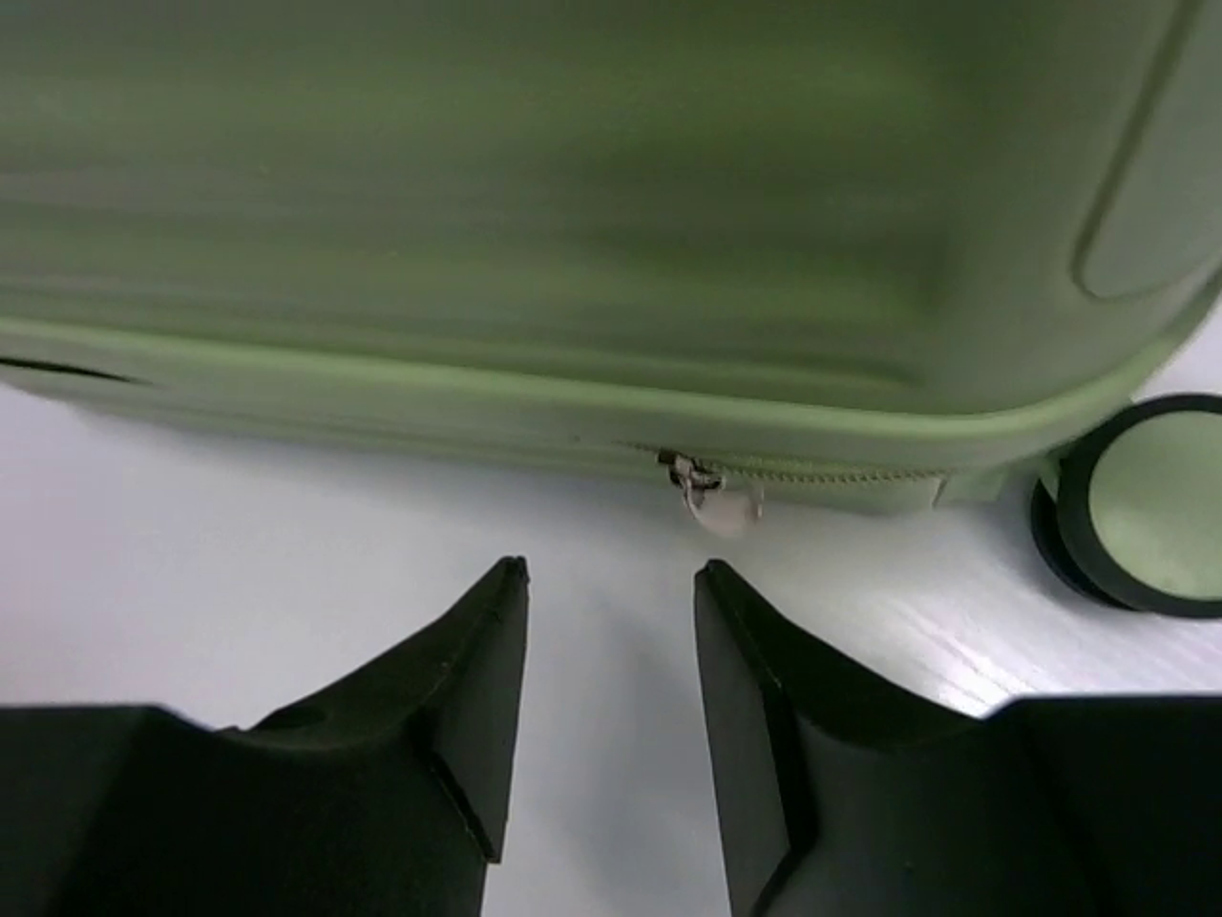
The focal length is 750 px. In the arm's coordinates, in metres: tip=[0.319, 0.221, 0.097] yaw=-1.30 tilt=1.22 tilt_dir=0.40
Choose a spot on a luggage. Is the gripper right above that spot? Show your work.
Luggage: pixel (575, 191)
Spot straight below the gripper: (719, 637)
Error right in the picture ≈ 0.023 m (measured in the arm's xy plane; from this camera angle, the point appears left of the landing spot)
Error up in the picture ≈ 0.027 m
Picture right, in the arm's axes = (cos(yaw), sin(yaw)) = (cos(-1.30), sin(-1.30)) = (0.267, -0.964)
Picture up, in the arm's axes = (-sin(yaw), cos(yaw)) = (0.964, 0.267)
Move = error right * picture right + error up * picture up = 0.023 * (0.267, -0.964) + 0.027 * (0.964, 0.267) = (0.032, -0.015) m
Goal = tip + move = (0.319, 0.221) + (0.032, -0.015) = (0.351, 0.206) m
Distance to move = sqrt(0.032^2 + (-0.015)^2) = 0.035 m
Lined up (within 0.02 m)? 0.035 >= 0.02, so no
